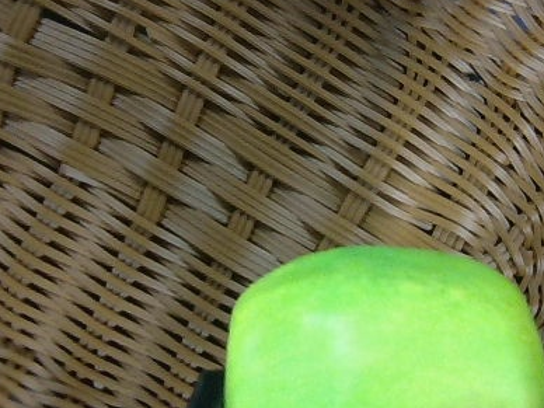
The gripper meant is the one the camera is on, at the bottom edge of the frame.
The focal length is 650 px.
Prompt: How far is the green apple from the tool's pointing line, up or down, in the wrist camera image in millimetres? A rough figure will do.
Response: Approximately 26 mm up.

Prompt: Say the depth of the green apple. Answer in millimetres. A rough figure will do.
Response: 115 mm or so.

